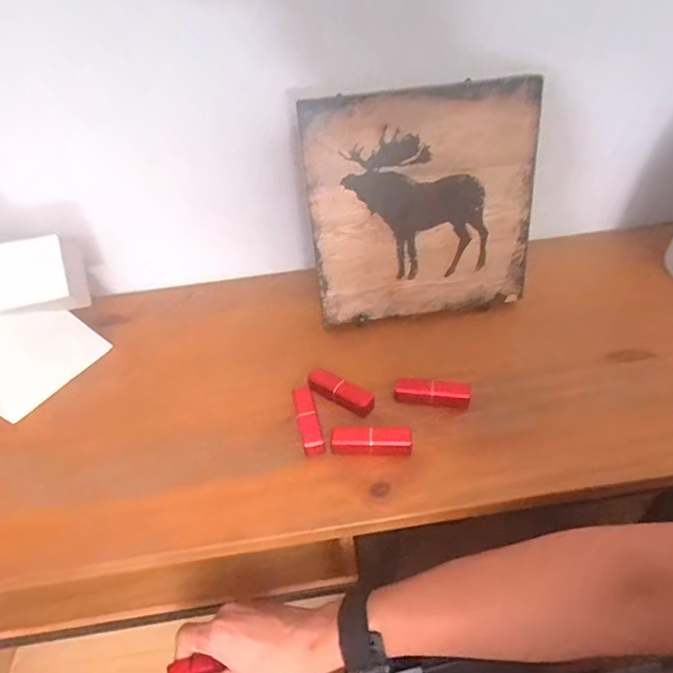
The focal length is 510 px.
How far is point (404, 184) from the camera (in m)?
0.559
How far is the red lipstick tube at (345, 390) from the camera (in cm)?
54.6
